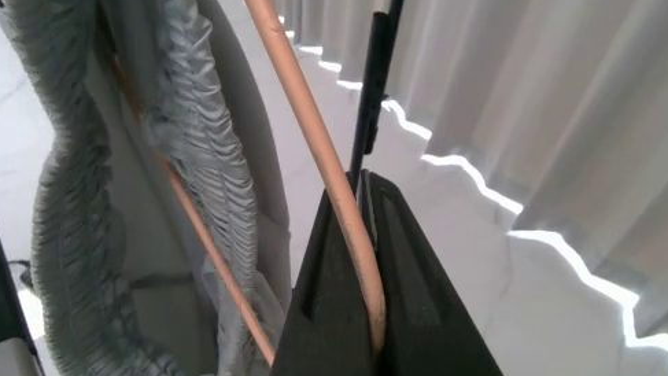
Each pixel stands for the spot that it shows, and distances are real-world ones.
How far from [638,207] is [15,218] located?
1.757 metres

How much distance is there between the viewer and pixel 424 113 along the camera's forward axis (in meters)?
1.662

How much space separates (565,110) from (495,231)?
419mm

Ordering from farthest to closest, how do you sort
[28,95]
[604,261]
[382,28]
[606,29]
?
1. [28,95]
2. [604,261]
3. [606,29]
4. [382,28]

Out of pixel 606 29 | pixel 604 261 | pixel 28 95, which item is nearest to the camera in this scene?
pixel 606 29

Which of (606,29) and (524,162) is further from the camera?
(524,162)

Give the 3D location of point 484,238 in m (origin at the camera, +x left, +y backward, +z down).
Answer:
(-0.472, -1.396, 0.158)

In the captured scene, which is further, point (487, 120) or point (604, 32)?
point (487, 120)

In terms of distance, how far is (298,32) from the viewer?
2089 millimetres

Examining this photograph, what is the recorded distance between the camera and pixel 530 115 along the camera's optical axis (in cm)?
129.6

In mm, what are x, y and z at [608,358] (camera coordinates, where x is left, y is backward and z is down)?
(-711, -1144, 444)

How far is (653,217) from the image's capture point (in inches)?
43.70

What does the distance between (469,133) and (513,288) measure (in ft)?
1.820

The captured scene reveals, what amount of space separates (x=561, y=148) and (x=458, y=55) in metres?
0.410

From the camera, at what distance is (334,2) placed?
1826 mm

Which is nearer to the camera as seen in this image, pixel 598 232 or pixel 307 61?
pixel 598 232

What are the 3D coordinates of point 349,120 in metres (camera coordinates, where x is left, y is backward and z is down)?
(-0.057, -1.746, -0.265)

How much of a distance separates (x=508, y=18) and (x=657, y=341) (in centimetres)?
95.4

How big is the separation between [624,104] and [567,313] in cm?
57.2

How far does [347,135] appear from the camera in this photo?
5.507 ft

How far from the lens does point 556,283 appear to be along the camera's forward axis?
1297 mm

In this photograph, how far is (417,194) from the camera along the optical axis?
150.3 cm

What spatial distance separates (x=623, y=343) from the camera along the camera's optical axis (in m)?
1.180
